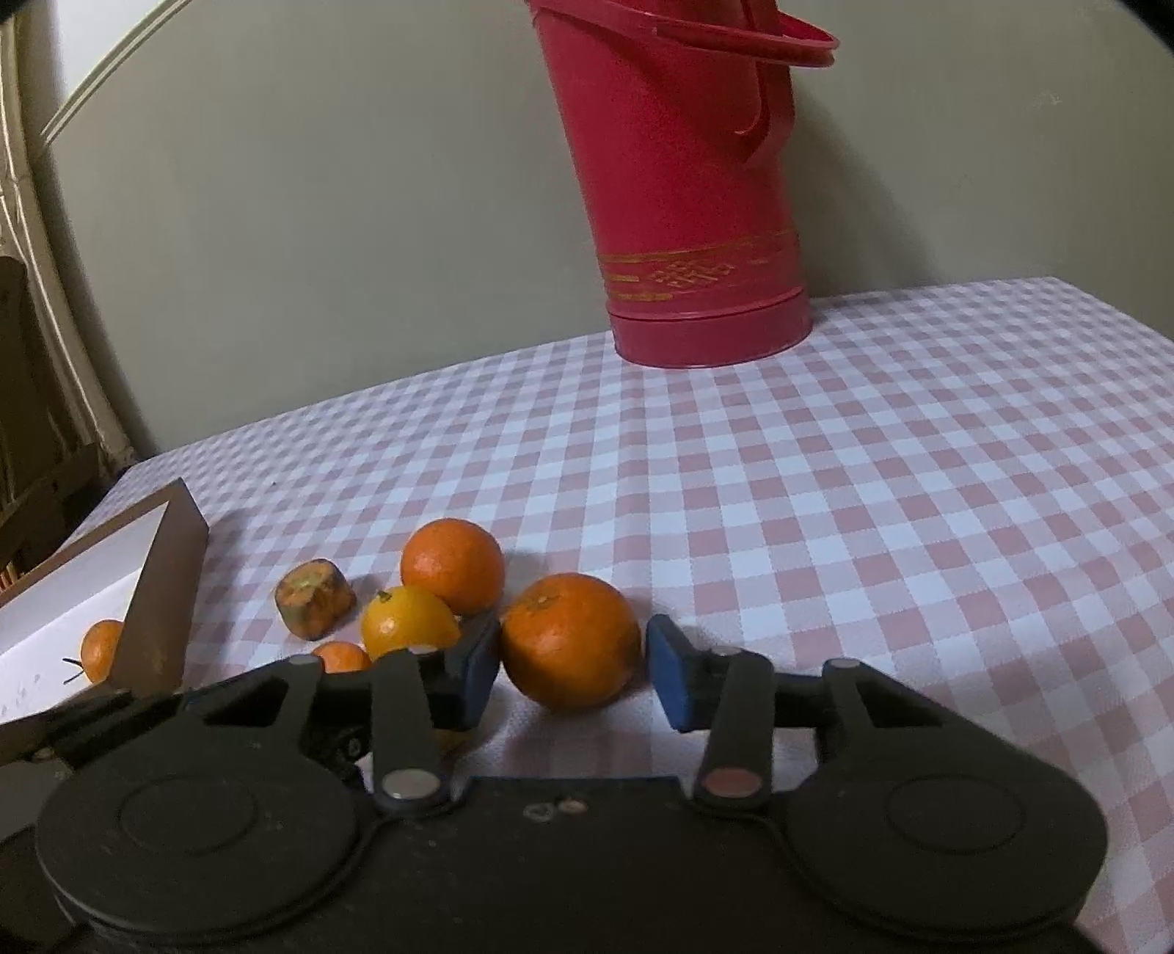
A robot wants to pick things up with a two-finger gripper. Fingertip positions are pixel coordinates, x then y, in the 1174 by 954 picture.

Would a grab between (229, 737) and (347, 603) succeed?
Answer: No

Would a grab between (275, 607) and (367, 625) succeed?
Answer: Yes

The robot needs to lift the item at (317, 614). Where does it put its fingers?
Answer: [[272, 647], [370, 575]]

